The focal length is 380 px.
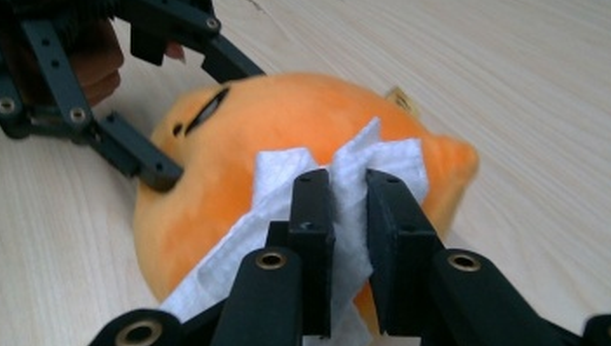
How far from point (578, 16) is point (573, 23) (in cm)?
1.8

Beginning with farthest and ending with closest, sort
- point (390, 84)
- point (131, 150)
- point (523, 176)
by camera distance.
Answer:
point (390, 84) > point (523, 176) > point (131, 150)

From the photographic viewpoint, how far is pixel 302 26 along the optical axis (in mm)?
355

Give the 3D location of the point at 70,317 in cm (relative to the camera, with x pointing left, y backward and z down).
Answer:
(11.2, -18.0, 6.9)

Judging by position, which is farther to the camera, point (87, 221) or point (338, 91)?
point (87, 221)

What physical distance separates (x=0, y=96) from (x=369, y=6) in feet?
1.088

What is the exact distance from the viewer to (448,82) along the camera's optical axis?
0.302m

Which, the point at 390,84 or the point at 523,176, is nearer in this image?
the point at 523,176

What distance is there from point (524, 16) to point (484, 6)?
1.57 inches

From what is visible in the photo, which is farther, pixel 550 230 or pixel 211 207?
pixel 550 230

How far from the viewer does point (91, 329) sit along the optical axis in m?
0.176

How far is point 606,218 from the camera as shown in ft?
0.720

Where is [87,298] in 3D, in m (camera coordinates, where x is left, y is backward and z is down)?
(0.107, -0.186, 0.062)

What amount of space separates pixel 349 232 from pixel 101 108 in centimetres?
25.2

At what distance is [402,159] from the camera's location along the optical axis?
0.109m

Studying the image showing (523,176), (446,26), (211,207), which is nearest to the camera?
(211,207)

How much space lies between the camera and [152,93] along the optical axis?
28.9 centimetres

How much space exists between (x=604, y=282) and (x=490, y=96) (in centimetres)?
15.3

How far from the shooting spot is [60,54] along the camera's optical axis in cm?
15.4

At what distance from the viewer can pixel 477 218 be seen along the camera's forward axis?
21.9 centimetres

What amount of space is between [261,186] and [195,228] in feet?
0.083

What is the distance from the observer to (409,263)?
71 mm

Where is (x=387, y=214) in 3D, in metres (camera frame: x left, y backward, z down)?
(-0.017, -0.077, 0.009)
